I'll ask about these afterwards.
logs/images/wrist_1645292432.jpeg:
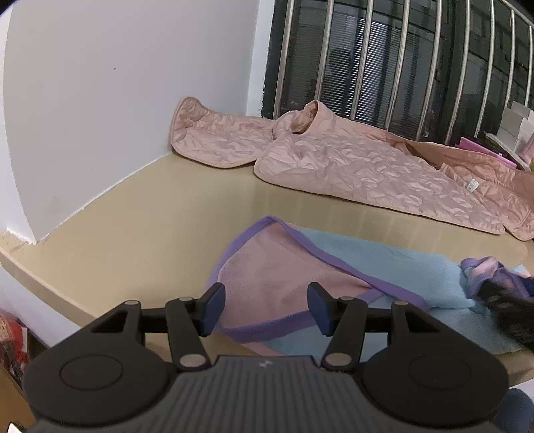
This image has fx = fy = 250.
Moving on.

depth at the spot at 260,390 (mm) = 48
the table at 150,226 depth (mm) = 238
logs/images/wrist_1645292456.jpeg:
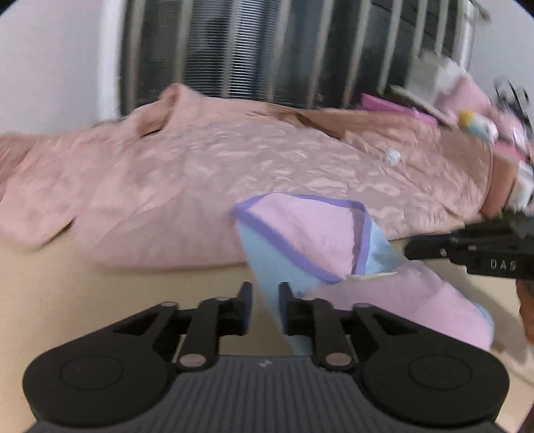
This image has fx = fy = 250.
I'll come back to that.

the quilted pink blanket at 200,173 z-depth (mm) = 311
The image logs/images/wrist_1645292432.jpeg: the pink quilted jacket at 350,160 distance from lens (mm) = 480
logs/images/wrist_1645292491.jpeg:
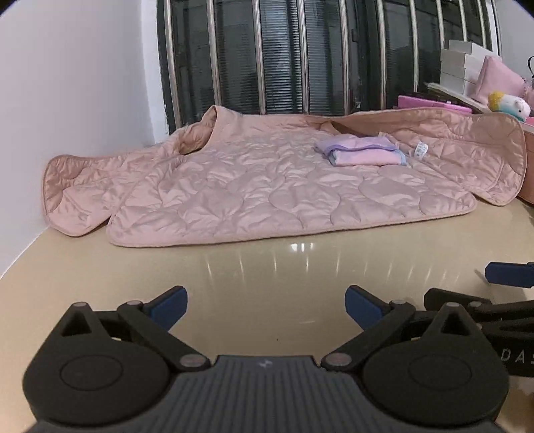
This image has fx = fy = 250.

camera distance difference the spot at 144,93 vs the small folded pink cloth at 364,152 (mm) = 296
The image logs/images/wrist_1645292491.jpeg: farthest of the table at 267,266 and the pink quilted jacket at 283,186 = pink quilted jacket
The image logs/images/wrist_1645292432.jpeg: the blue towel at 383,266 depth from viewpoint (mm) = 211
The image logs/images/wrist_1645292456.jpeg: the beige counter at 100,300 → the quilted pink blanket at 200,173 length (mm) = 206
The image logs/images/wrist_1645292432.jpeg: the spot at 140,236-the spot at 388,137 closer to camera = spot at 140,236
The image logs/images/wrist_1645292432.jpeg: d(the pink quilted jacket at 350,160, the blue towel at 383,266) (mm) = 327
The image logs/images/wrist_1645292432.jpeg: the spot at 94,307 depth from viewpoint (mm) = 145
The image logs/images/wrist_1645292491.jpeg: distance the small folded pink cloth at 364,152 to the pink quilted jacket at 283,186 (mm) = 176
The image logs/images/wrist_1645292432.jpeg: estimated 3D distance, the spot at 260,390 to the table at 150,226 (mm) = 226
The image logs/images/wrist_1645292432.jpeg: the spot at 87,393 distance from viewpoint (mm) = 39
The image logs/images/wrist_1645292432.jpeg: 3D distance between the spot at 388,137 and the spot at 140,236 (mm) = 801
